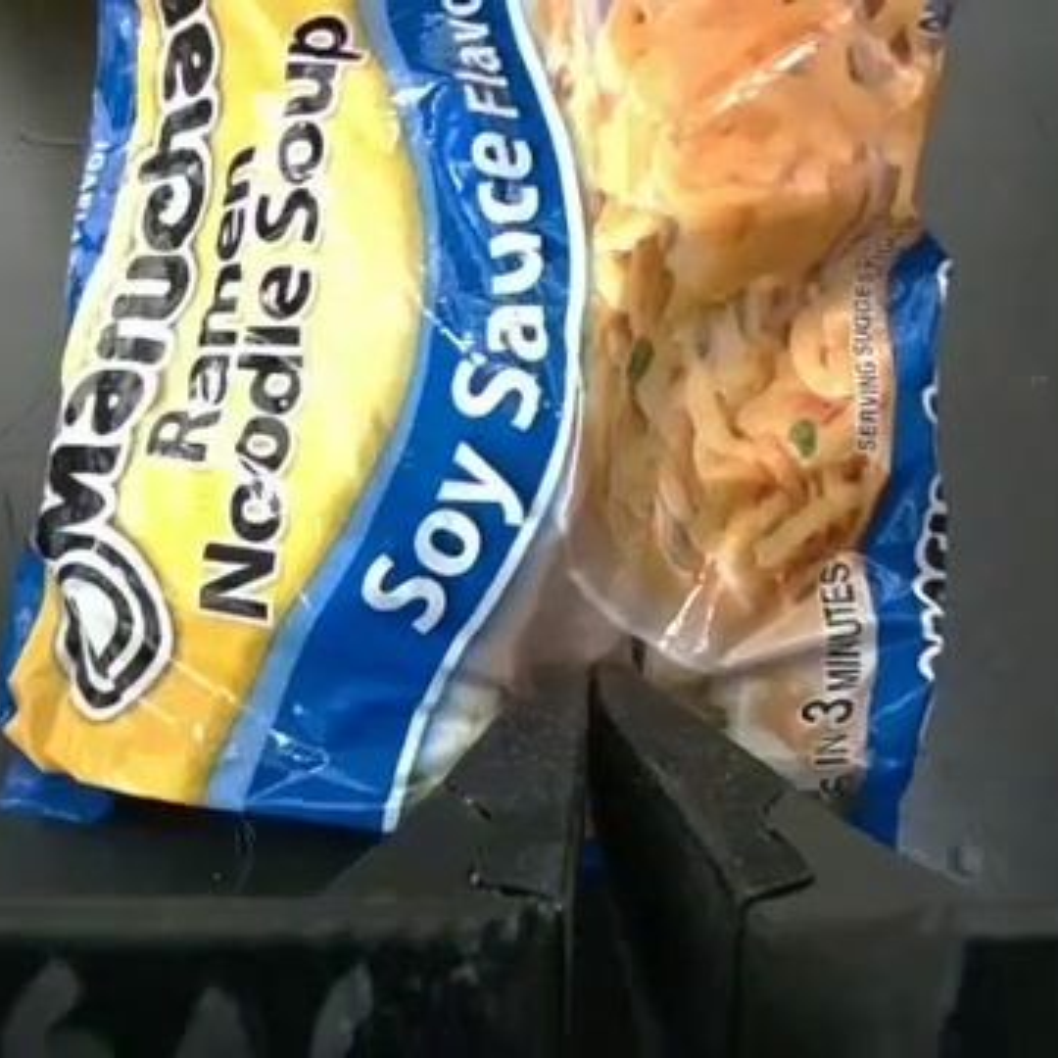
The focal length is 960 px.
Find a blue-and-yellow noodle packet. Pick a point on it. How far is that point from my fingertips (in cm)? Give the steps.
Where the fingertips would meet: at (587, 704), depth ≈ 11.0 cm
Blue-and-yellow noodle packet: at (506, 283), depth ≈ 9.4 cm
Forward = object depth − fingertip depth = 9.4 − 11.0 = -1.6 cm
Right of the fingertips ≈ -0.9 cm
Down from the fingertips ≈ -4.4 cm
Distance = √(forward² + right² + down²) = √((-1.6)² + (-0.9)² + (-4.4)²) = 4.8 cm
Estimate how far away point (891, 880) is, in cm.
6.0
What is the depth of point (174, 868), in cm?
11.2
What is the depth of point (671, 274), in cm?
9.4
